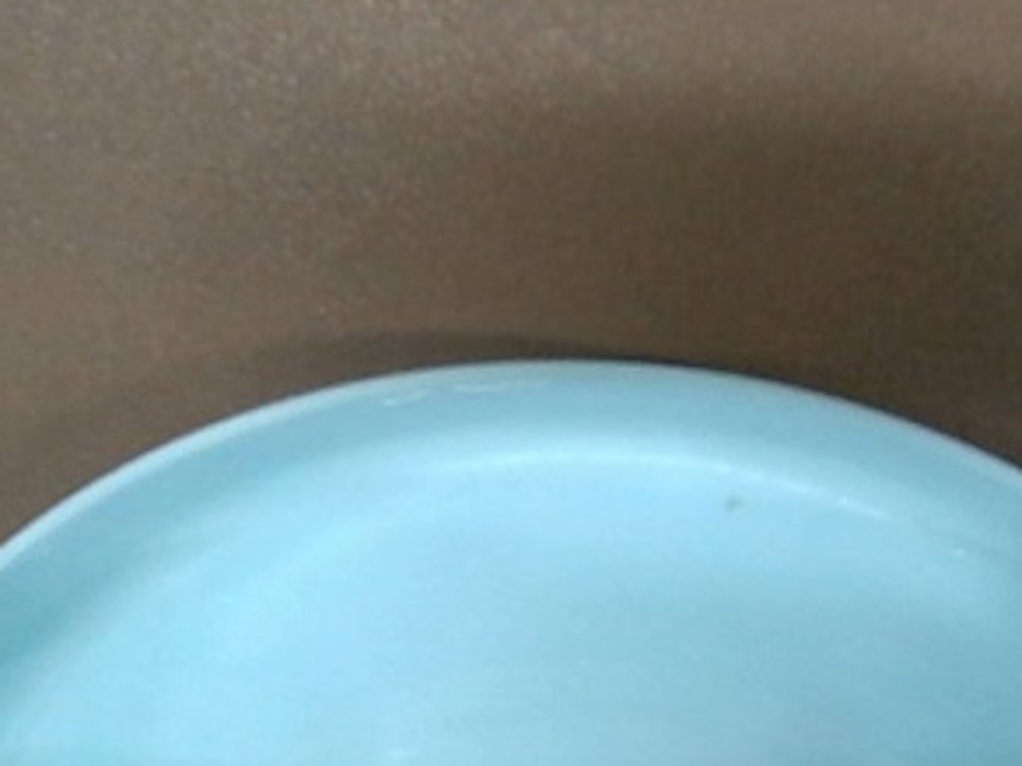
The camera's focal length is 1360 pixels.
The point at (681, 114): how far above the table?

Its height is 0mm.

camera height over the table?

It's 143mm up.

